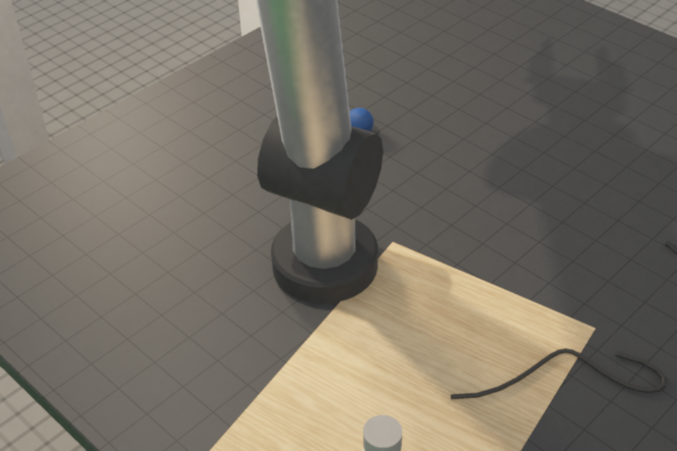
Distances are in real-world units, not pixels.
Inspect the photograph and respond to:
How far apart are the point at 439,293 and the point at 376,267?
0.08 m

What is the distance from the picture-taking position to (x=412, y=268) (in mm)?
1212

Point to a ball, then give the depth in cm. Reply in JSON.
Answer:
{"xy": [362, 119], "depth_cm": 137.8}

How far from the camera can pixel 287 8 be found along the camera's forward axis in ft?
2.94

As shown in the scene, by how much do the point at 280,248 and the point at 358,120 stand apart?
27.1 centimetres

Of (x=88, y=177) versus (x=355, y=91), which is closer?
(x=88, y=177)

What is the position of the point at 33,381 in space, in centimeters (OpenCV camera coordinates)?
(-33.4, 17.1, 109.6)

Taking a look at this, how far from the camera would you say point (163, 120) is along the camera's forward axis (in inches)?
56.82

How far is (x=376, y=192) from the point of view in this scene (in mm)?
1318

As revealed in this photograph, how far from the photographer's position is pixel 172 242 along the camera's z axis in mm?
1255

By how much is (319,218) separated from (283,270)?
0.09 metres

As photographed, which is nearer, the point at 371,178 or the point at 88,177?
the point at 371,178

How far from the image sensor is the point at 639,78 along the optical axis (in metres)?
1.50

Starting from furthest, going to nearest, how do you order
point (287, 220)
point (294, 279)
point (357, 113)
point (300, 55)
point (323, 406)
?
point (357, 113) > point (287, 220) > point (294, 279) > point (323, 406) > point (300, 55)

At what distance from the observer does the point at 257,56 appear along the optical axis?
1.56 meters

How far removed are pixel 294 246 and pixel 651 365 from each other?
421 mm

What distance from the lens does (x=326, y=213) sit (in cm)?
110.8

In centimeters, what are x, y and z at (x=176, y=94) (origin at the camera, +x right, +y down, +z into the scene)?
(-24.1, -19.5, 148.9)
